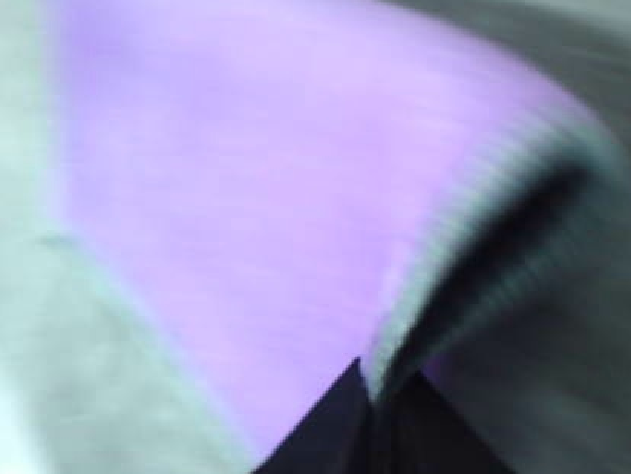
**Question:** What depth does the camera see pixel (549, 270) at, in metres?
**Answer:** 0.116 m

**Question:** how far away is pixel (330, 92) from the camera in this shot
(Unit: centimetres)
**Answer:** 15.0 cm

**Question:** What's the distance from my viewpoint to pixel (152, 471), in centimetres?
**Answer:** 24.7 cm

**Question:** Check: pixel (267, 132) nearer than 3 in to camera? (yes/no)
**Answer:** no

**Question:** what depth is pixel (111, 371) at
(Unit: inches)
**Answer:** 11.0 in

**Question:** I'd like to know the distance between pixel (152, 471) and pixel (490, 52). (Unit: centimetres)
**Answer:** 18.9 cm

